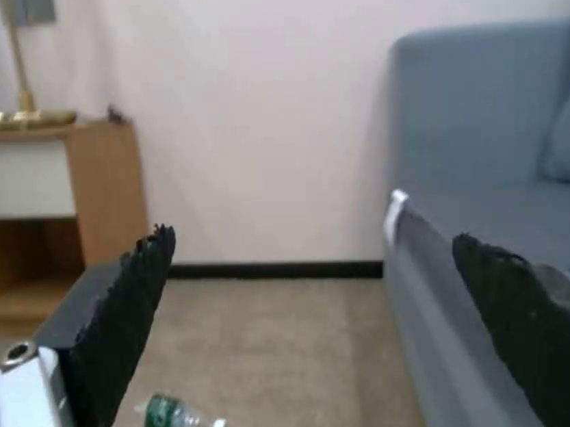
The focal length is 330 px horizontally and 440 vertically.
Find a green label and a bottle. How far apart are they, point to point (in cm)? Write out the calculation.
Green label: at (159, 412), depth ≈ 63.0 cm
Bottle: at (175, 425), depth ≈ 63.2 cm
Offset in the image plane ≈ 3.5 cm
Depth offset = 63.2 - 63.0 = 0.2 cm
Straight-line distance = √(offset in the image plane² + depth offset²) = √(3.5² + 0.2²) = 3.5 cm
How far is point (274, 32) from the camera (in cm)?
102.8
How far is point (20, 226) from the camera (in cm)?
109.5
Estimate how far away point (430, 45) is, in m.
0.87
